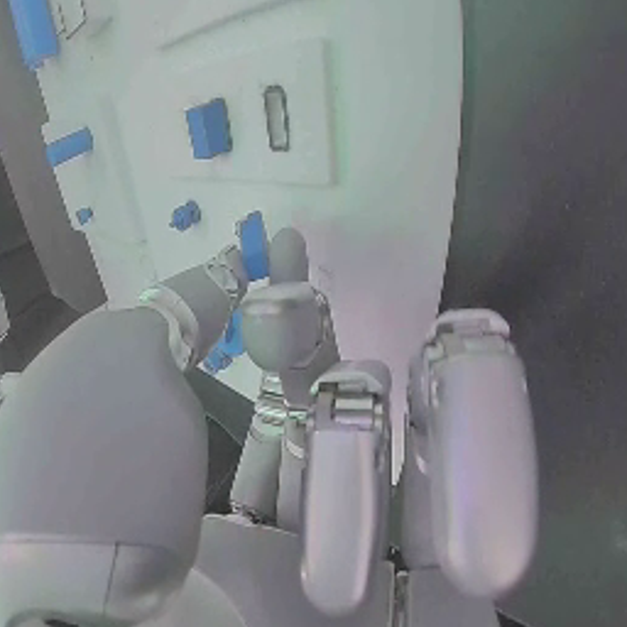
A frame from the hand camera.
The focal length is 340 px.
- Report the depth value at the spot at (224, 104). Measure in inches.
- approx. 5.9 in
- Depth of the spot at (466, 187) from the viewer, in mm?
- approx. 130 mm
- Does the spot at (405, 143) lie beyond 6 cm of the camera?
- yes
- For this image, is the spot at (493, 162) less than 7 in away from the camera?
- yes
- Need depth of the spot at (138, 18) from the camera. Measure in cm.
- approx. 15.1 cm
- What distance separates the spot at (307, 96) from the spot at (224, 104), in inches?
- approx. 1.8 in
